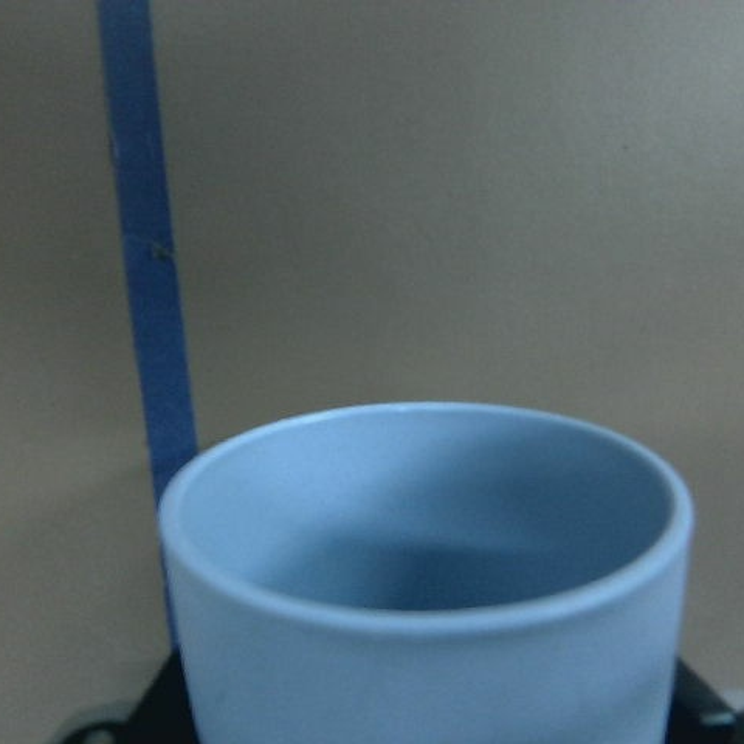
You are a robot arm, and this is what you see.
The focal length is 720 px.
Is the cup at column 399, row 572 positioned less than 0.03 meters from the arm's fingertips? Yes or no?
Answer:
yes
